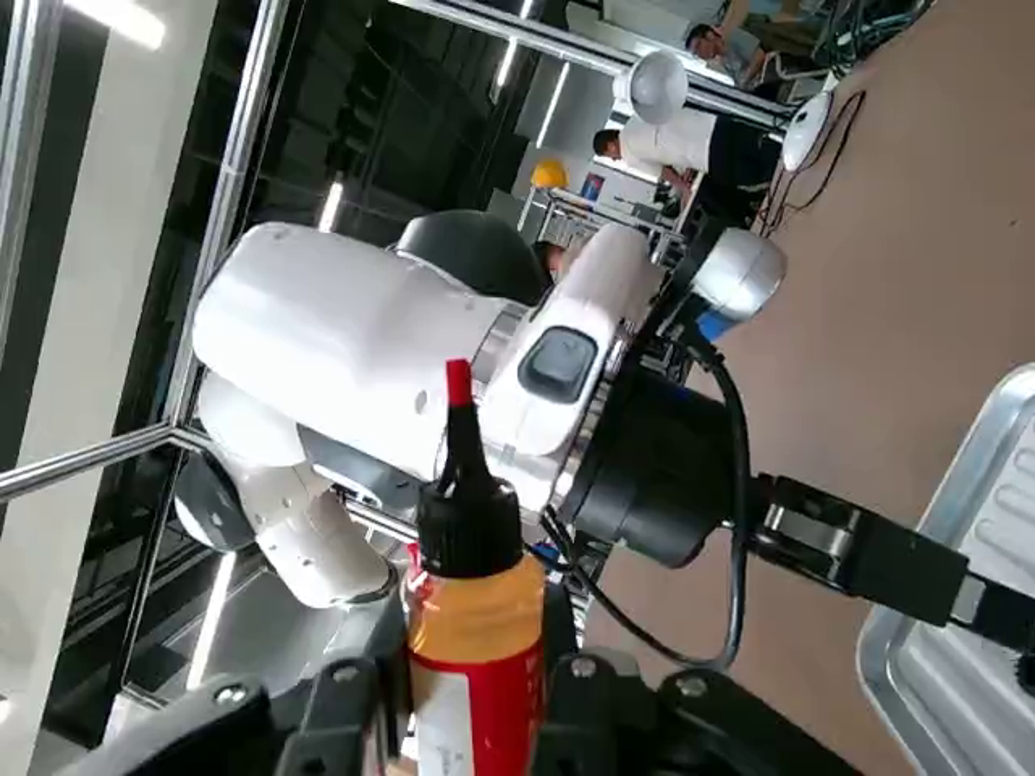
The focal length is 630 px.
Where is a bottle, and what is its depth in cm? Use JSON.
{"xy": [473, 590], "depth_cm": 12.3}
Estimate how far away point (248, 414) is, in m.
0.369
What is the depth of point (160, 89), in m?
2.460
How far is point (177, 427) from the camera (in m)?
1.574
